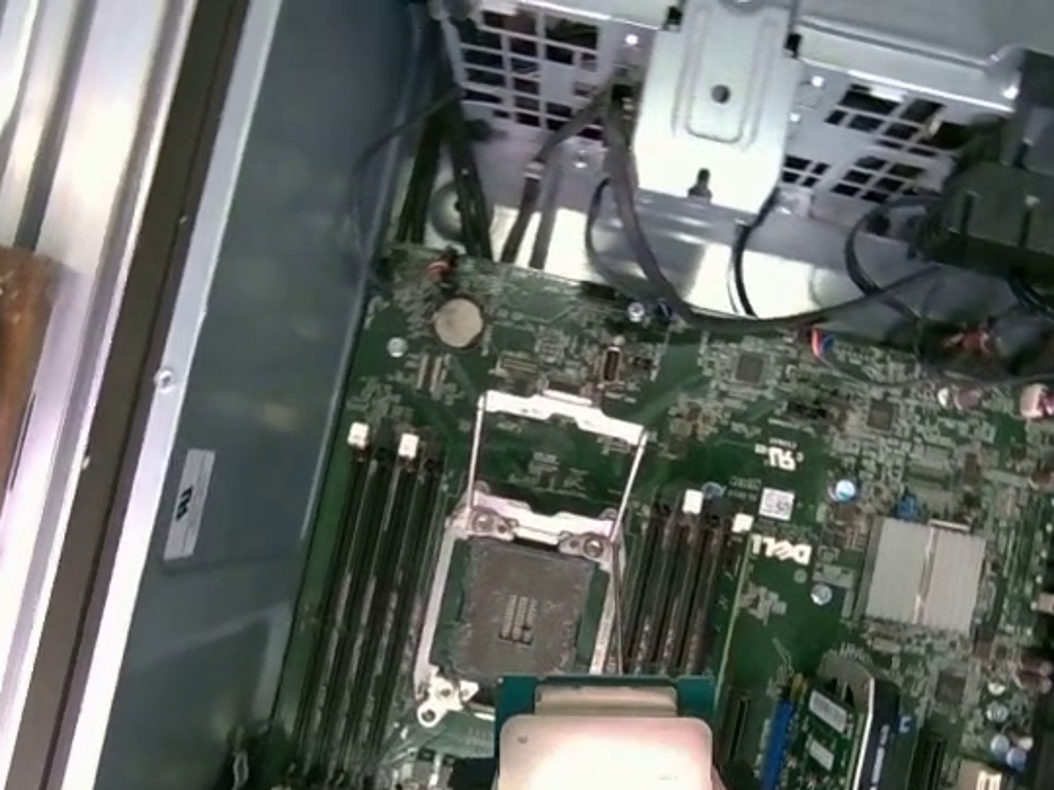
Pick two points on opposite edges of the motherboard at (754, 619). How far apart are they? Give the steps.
Physical size ≈ 30.7 cm
Endpoints: (314, 533), (1045, 677)
Size in pixels = √((1045 − 314)² + (677 − 533)²) = 745 px
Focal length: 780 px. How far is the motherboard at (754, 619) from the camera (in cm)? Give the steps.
Distance from the camera = focal length × physical size / size in pixels = 780 × 30.7 / 745 = 32.1 cm
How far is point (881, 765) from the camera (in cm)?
25.1
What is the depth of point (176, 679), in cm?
22.6
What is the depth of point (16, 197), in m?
0.34
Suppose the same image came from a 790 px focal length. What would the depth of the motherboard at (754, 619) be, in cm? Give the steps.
Distance from the camera = focal length × physical size / size in pixels = 790 × 30.7 / 745 = 32.6 cm
